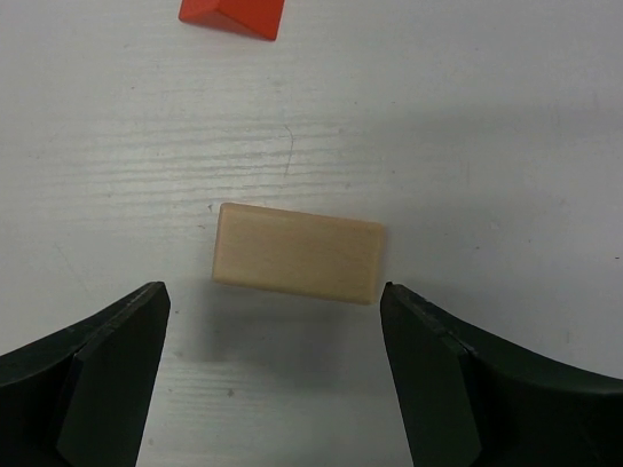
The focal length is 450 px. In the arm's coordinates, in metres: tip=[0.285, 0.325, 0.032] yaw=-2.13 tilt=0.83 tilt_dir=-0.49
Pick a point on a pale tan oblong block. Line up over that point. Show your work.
Pale tan oblong block: pixel (271, 250)
Going straight down, the gripper lands at: (276, 287)
Gap right in the picture: about -0.001 m
Gap up in the picture: about 0.013 m
Picture right, in the arm's axes = (cos(yaw), sin(yaw)) = (cos(-2.13), sin(-2.13)) = (-0.531, -0.848)
Picture up, in the arm's axes = (-sin(yaw), cos(yaw)) = (0.848, -0.531)
Move = gap right * picture right + gap up * picture up = -0.001 * (-0.531, -0.848) + 0.013 * (0.848, -0.531) = (0.012, -0.006) m
Goal = tip + move = (0.285, 0.325) + (0.012, -0.006) = (0.297, 0.319) m
Length of the move = sqrt(0.012^2 + (-0.006)^2) = 0.013 m
Lined up before moving (within 0.02 m)? 0.013 < 0.02, so yes
